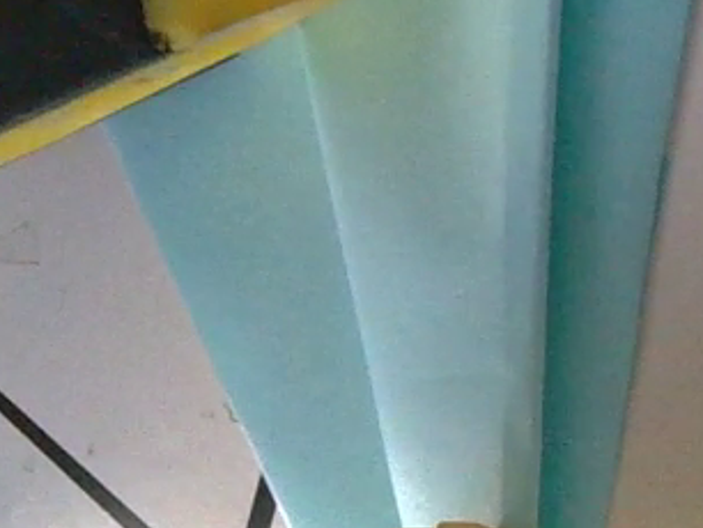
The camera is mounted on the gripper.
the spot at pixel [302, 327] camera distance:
11.5 cm
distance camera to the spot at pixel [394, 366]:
10.5 cm
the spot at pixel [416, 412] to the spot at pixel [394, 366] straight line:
0.6 cm
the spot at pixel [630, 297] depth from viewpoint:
8.7 cm
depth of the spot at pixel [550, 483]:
9.5 cm
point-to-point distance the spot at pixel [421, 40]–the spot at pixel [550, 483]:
4.9 cm
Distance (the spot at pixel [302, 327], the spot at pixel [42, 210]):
5.9 cm
